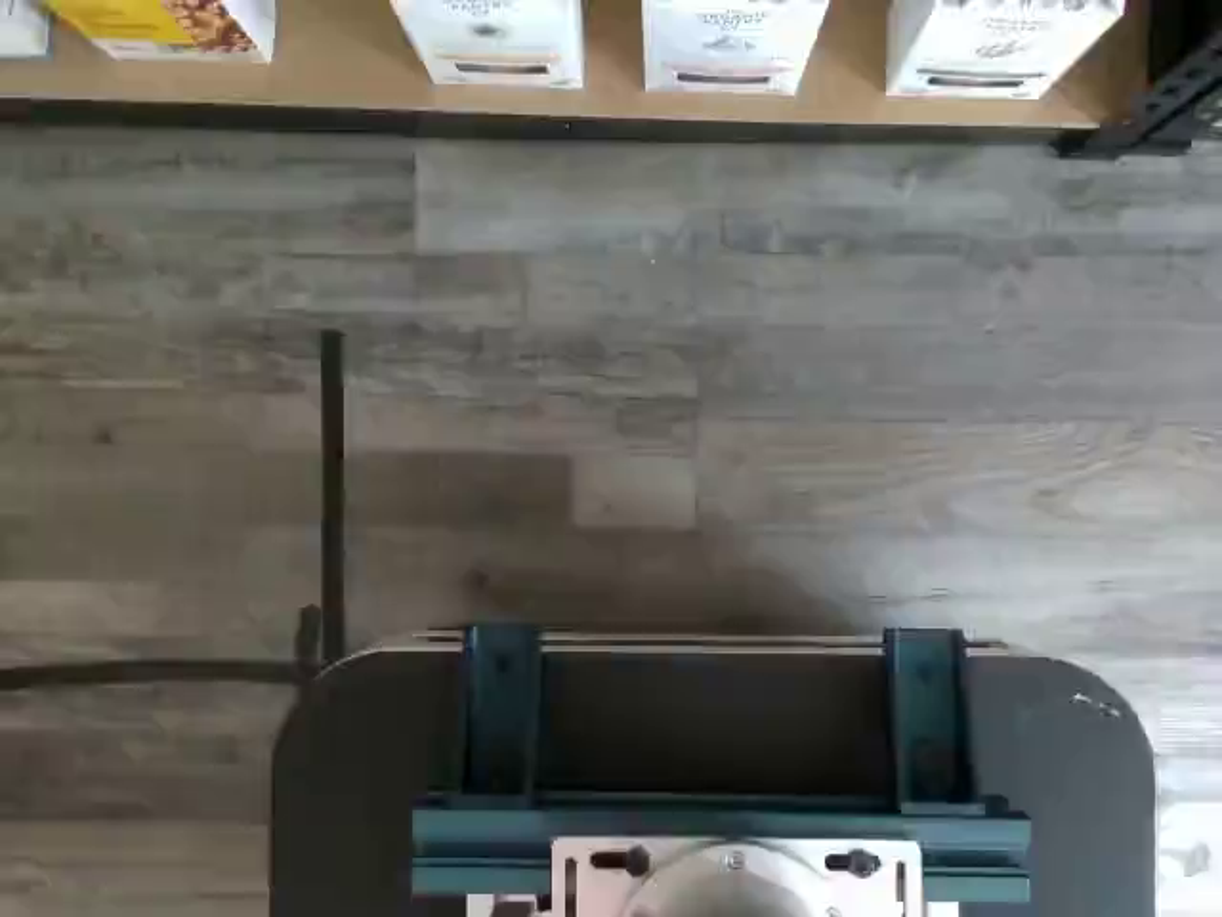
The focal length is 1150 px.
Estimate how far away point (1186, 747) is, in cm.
100.9
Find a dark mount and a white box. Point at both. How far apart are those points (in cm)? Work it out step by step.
Dark mount: at (716, 763), depth ≈ 65.2 cm
White box: at (1001, 41), depth ≈ 79.5 cm
Gap across the image ≈ 50.4 cm
Depth gap = 79.5 - 65.2 = 14.3 cm
Straight-line distance = sqrt(gap across the image^2 + depth gap^2) = sqrt(50.4^2 + 14.3^2) = 52.4 cm
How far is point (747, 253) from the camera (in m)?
1.001
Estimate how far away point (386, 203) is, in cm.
100.4
